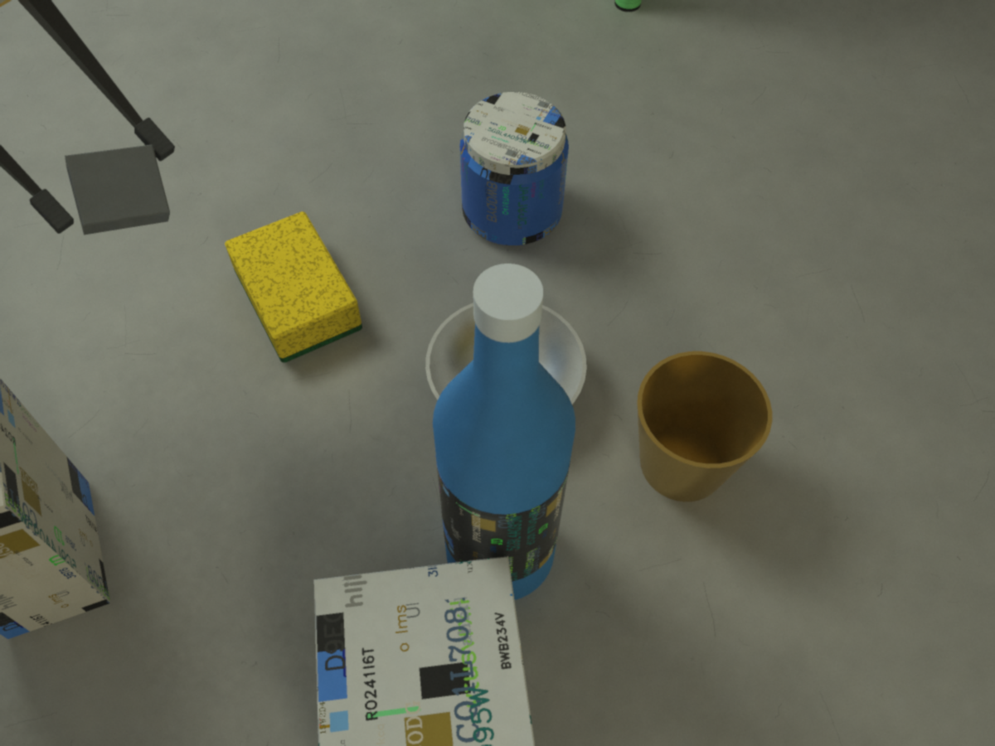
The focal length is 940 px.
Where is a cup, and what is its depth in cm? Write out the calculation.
Location: (699, 423)
Edge pixels: (701, 351), (708, 495)
Size in pixels = sqrt((708 - 701)^2 + (495 - 351)^2) = 144 px
Actual size ≈ 9.9 cm
Distance = focal length * actual size / size in pixels = 940 * 9.9 / 144 = 64.6 cm
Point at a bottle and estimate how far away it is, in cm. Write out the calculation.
Location: (504, 437)
Edge pixels: (433, 418), (573, 441)
Size in pixels = sqrt((573 - 433)^2 + (441 - 418)^2) = 142 px
Actual size ≈ 7.4 cm
Distance = focal length * actual size / size in pixels = 940 * 7.4 / 142 = 49.0 cm
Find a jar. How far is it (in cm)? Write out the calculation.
Location: (513, 167)
Edge pixels: (514, 92), (514, 244)
Size in pixels = 244 - 92 = 152 px
Actual size ≈ 12.2 cm
Distance = focal length * actual size / size in pixels = 940 * 12.2 / 152 = 75.4 cm
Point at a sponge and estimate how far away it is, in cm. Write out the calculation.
Location: (294, 286)
Edge pixels: (265, 225), (325, 345)
Size in pixels = sqrt((325 - 265)^2 + (345 - 225)^2) = 134 px
Actual size ≈ 11.2 cm
Distance = focal length * actual size / size in pixels = 940 * 11.2 / 134 = 78.6 cm
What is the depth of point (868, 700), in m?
0.605
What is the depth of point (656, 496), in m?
0.679
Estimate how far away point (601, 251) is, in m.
0.798
